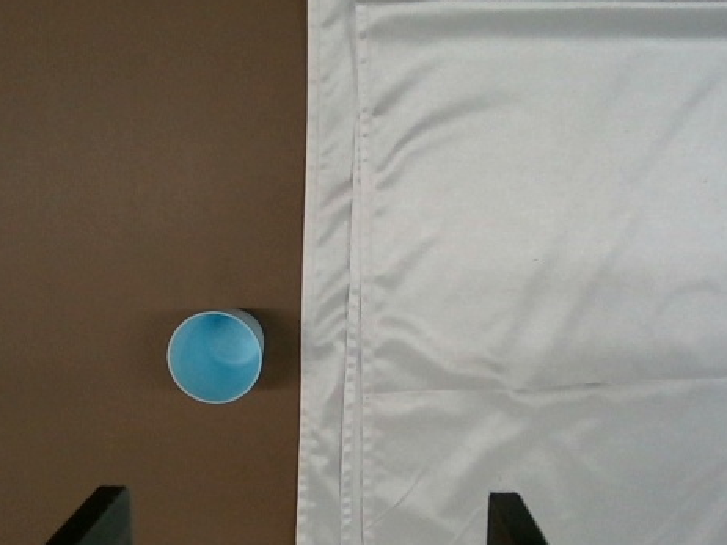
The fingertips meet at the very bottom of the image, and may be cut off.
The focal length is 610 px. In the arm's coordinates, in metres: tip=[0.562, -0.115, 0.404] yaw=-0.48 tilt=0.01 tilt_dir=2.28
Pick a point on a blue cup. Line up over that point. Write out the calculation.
Blue cup: at (215, 349)
Going straight down, the gripper lands at: (342, 319)
Offset right in the picture ~ -0.121 m
Offset up in the picture ~ -0.026 m
Picture right, in the arm's axes = (cos(yaw), sin(yaw)) = (cos(-0.48), sin(-0.48)) = (0.887, -0.462)
Picture up, in the arm's axes = (-sin(yaw), cos(yaw)) = (0.462, 0.887)
Move = offset right * picture right + offset up * picture up = -0.121 * (0.887, -0.462) + (-0.026) * (0.462, 0.887) = (-0.119, 0.033) m
Goal = tip + move = (0.562, -0.115) + (-0.119, 0.033) = (0.443, -0.082) m
Distance to move = sqrt((-0.119)**2 + 0.033**2) = 0.123 m
Lined up to begin with (within 0.02 m)? 0.123 >= 0.02, so no
